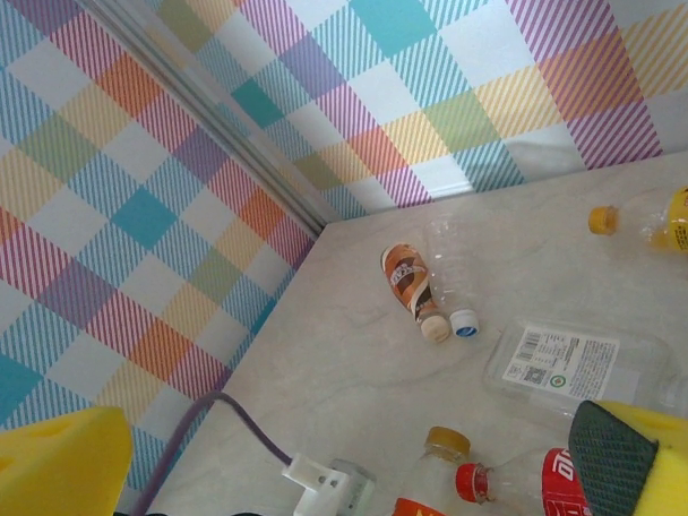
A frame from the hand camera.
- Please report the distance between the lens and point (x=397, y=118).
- Measured from the camera, point (x=397, y=118) is 27.1 inches away.
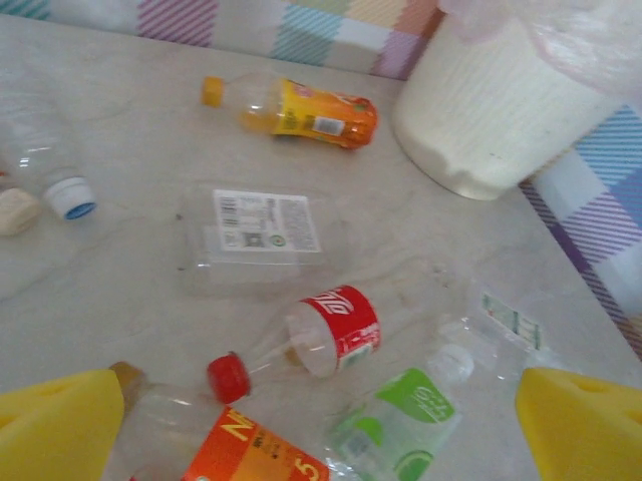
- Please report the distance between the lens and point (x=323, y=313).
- Measured from the camera, point (x=323, y=313) is 11.4 inches away.
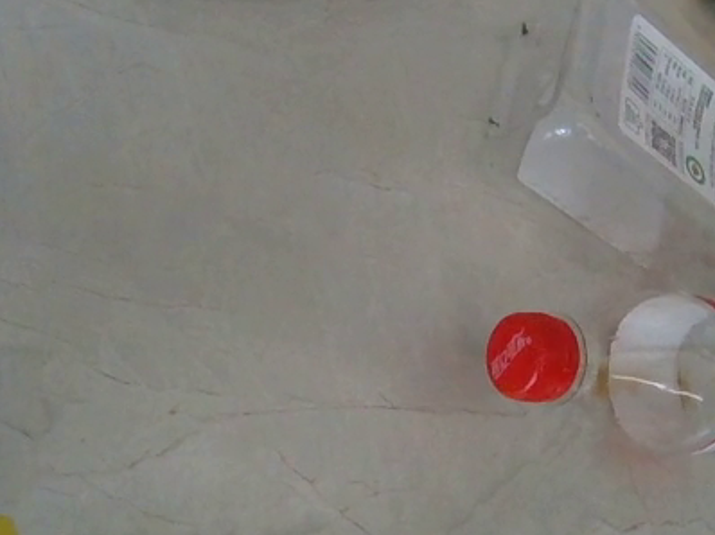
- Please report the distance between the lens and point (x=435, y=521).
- Measured from the camera, point (x=435, y=521) is 9.4 inches away.
